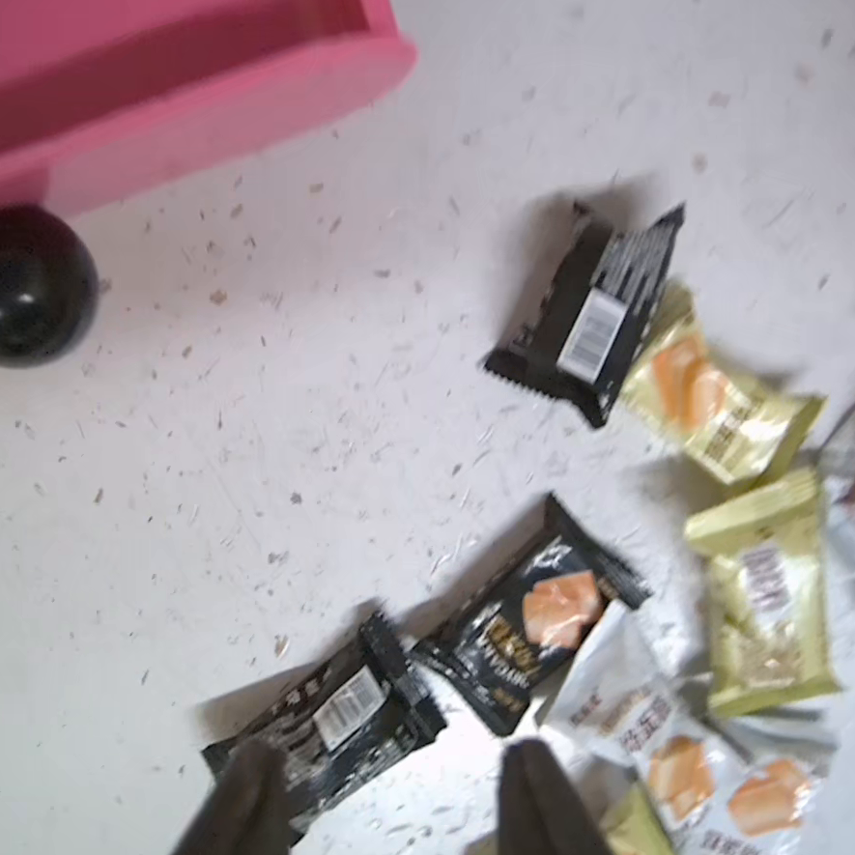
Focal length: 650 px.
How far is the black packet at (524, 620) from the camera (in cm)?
24.4
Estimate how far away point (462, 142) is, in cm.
25.4
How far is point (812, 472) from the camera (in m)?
0.243
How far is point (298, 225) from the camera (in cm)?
25.4
